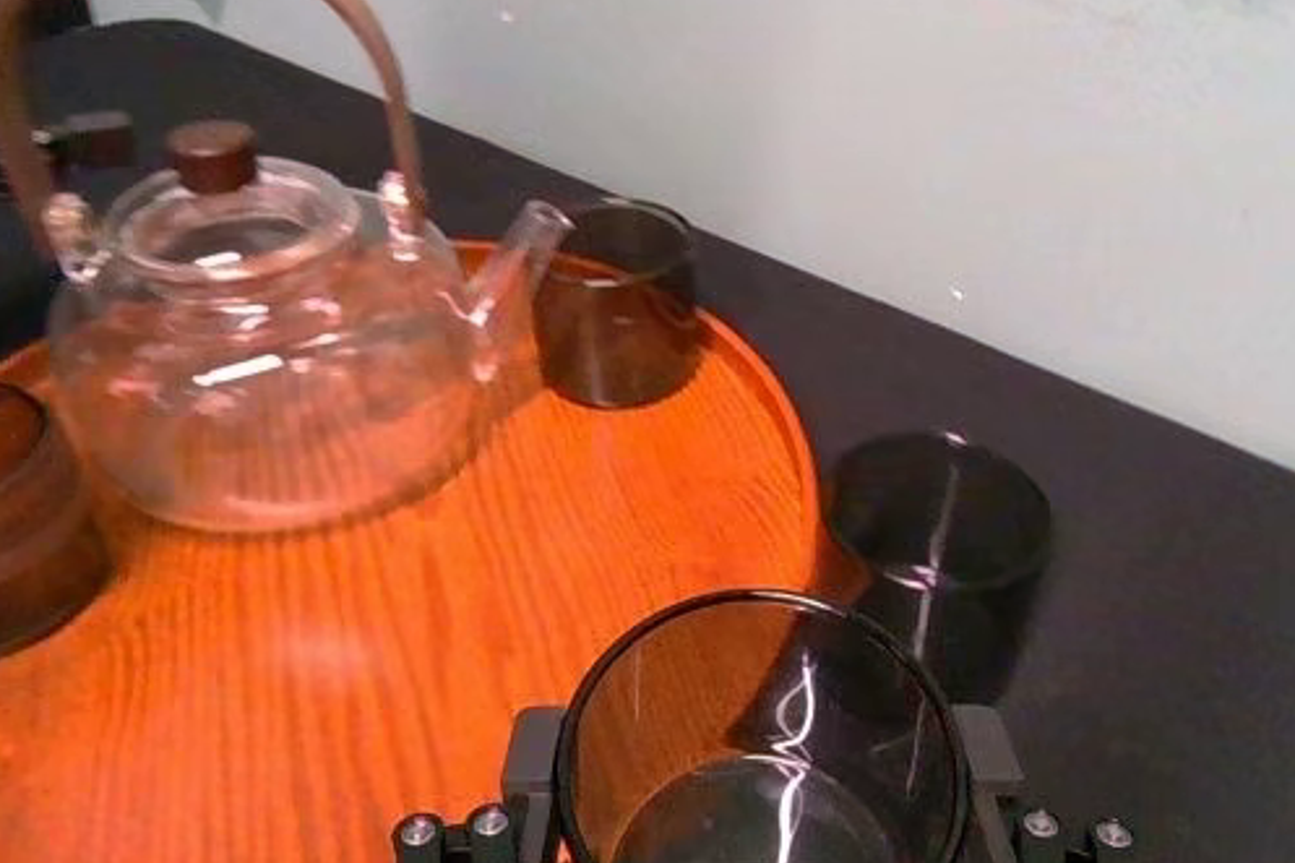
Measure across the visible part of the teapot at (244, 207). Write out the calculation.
Actual size ~ 15.3 cm
Edge pixels: (52, 386), (398, 65)
Size in pixels = sqrt((398 - 52)**2 + (386 - 65)**2) = 472 px
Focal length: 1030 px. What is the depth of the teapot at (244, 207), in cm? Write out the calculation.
Distance = focal length * actual size / size in pixels = 1030 * 15.3 / 472 = 33.4 cm
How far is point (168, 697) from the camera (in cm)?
29.9
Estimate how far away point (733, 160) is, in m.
0.516
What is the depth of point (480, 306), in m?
0.371
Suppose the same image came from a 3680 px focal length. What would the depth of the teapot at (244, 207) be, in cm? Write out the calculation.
Distance = focal length * actual size / size in pixels = 3680 * 15.3 / 472 = 119.3 cm
